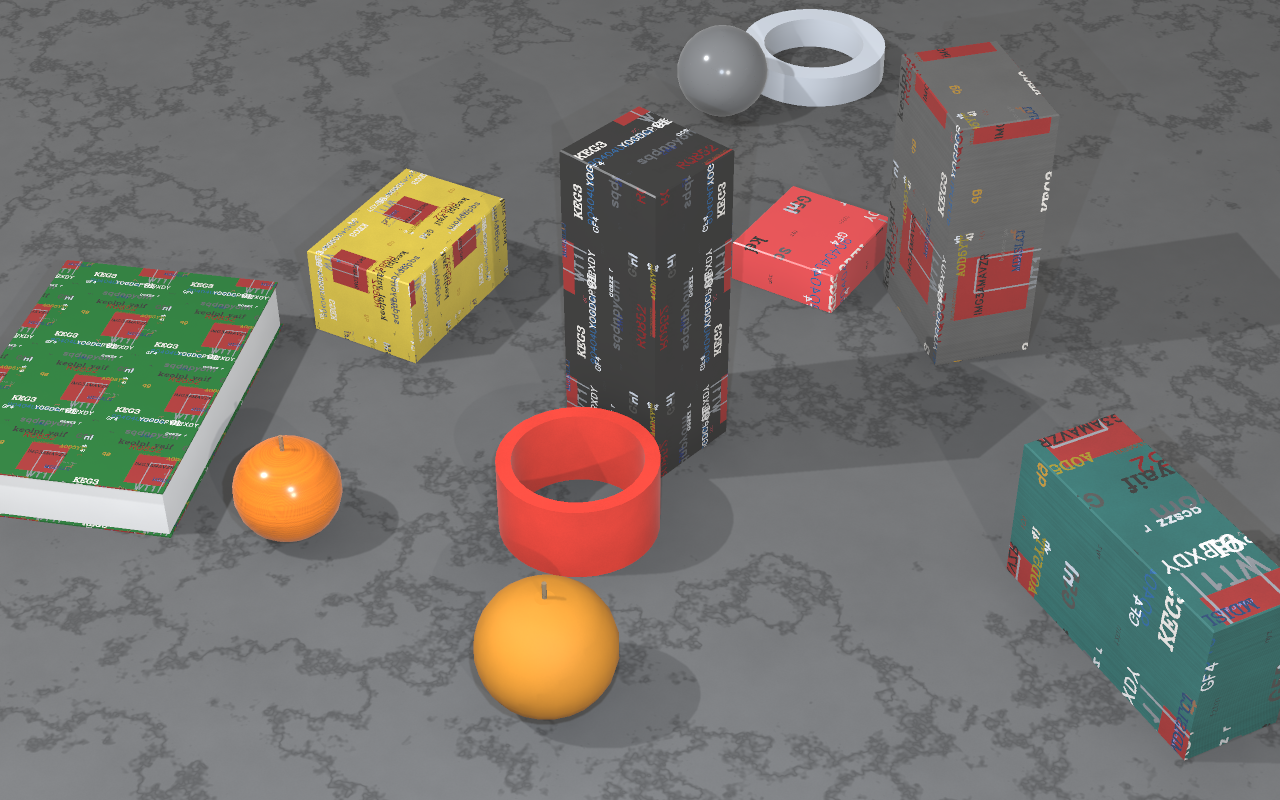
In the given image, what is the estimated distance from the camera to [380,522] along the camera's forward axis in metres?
1.231

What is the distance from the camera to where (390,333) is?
1345 mm

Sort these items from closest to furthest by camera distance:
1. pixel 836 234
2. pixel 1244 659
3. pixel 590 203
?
pixel 1244 659, pixel 590 203, pixel 836 234

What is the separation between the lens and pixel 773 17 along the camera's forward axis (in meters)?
1.659

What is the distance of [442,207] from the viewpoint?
1.379m

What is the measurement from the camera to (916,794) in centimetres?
106.9

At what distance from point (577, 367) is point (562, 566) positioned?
0.131 meters

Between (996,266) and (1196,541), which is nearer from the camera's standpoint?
(1196,541)

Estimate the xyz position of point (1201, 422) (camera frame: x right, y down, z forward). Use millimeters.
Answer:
(344, 14, 1301)

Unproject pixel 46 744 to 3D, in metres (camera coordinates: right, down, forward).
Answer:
(-0.306, 0.178, 1.096)

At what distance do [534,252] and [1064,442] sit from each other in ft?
1.463

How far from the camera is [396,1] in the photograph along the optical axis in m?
1.732

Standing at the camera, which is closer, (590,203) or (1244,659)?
(1244,659)

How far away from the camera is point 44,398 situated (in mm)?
1268

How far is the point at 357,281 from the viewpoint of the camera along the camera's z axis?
133.3cm

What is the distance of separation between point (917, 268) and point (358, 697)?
18.20 inches

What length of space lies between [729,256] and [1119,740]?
344mm

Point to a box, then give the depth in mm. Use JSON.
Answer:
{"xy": [968, 200], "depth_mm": 1272}
